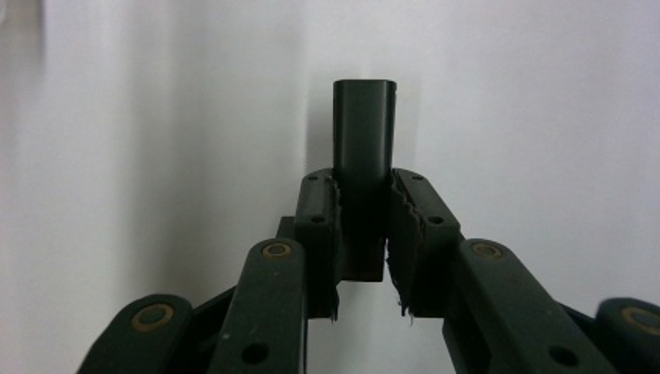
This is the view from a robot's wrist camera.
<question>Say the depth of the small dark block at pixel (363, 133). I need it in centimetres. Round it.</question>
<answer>Around 9 cm</answer>
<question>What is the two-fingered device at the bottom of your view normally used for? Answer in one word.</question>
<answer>Gripping</answer>
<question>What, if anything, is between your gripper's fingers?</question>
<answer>A dark, smooth, oblong object is between my gripper's fingers.</answer>
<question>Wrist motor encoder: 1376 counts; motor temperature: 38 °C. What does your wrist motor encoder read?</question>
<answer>1376 counts</answer>
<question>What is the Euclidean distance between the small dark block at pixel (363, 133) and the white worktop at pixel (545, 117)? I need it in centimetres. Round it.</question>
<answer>Around 8 cm</answer>
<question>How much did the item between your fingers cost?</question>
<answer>I can't tell its price.</answer>
